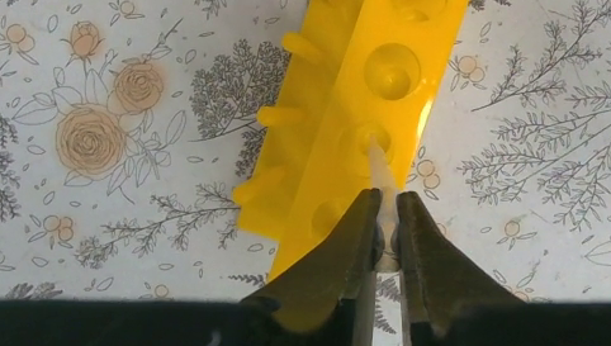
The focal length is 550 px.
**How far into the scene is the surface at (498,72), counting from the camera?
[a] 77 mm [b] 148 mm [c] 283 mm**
[c]

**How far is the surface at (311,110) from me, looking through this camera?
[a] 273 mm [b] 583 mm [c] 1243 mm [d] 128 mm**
[a]

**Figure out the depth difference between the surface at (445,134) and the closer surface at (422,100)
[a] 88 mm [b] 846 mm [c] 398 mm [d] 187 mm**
[a]

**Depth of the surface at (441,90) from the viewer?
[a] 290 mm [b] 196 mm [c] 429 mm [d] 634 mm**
[a]

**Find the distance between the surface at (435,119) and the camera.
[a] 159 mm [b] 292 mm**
[b]

